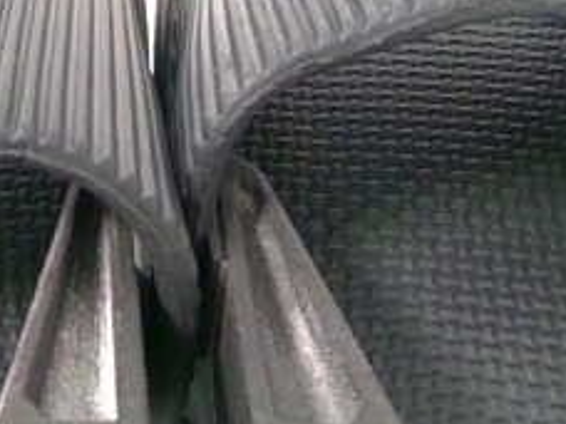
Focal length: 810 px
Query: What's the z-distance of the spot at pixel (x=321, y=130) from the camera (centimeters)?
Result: I'd say 11.9 cm.
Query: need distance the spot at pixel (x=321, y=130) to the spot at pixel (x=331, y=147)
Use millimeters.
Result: Around 3 mm, point to point.
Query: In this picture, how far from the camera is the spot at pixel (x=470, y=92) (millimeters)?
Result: It's roughly 126 mm from the lens.
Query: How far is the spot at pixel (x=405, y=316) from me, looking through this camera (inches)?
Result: Roughly 4.4 in from the viewpoint.
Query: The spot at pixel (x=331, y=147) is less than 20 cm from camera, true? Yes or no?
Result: yes
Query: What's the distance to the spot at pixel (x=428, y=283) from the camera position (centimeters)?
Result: About 11.5 cm from the camera.
